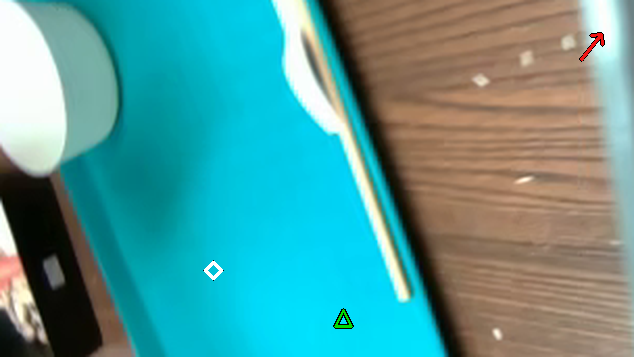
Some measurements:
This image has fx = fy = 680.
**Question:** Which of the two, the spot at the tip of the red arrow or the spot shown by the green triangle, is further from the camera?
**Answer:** The spot shown by the green triangle.

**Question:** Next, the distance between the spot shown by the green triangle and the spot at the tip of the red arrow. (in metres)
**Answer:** ~0.280 metres.

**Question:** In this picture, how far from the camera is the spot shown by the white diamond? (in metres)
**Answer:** ~0.478 metres.

